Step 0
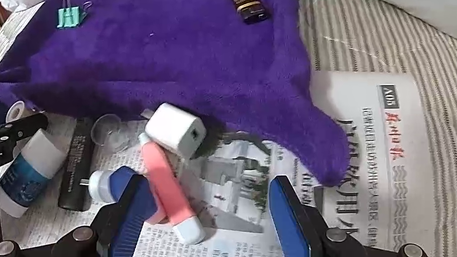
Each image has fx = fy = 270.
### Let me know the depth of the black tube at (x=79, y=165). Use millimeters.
Around 192 mm

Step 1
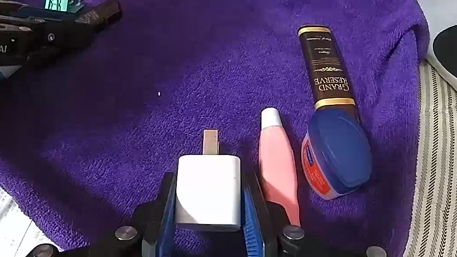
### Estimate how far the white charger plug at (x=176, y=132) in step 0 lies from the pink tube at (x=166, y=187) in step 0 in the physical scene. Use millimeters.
Around 36 mm

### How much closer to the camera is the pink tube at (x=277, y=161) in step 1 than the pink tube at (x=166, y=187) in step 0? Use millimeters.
49 mm

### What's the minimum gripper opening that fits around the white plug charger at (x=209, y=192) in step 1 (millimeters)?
Around 25 mm

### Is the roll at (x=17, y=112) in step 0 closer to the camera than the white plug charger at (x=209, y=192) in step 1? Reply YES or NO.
NO

